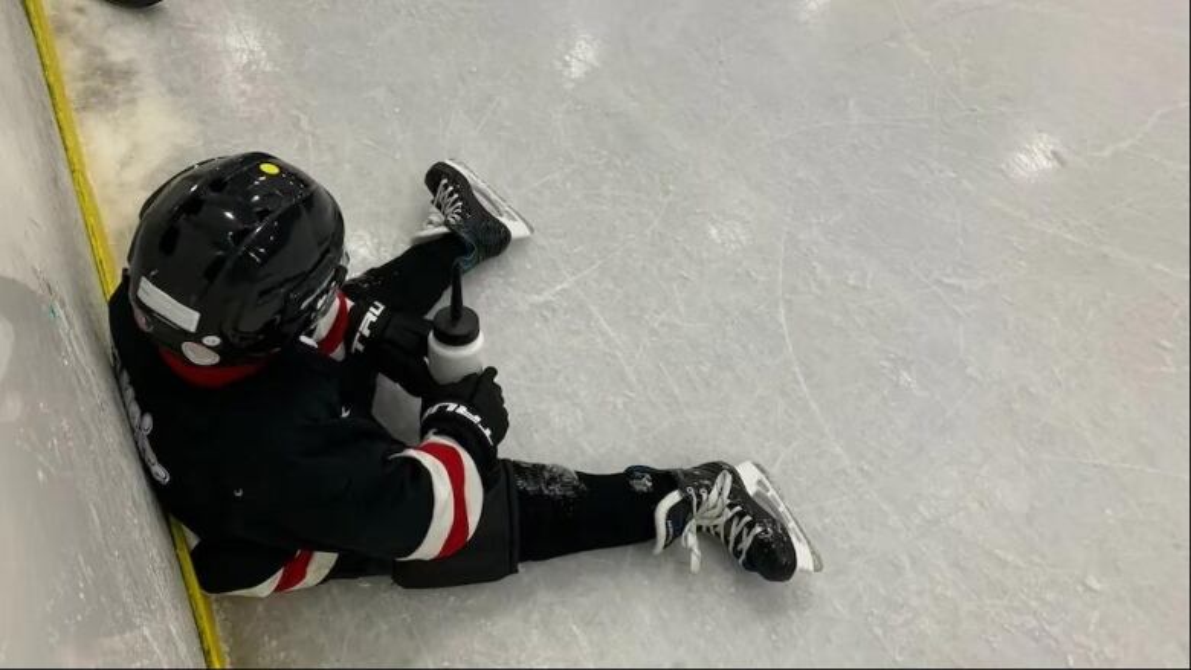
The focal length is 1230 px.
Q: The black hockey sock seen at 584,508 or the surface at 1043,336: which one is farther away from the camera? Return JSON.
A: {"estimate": "surface at 1043,336"}
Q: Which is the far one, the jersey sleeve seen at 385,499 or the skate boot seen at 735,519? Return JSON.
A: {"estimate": "skate boot"}
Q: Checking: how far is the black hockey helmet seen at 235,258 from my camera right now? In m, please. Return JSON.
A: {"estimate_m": 1.36}
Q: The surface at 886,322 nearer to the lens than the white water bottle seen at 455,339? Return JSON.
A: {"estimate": false}
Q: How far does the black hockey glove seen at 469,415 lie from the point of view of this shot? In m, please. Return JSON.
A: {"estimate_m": 1.61}
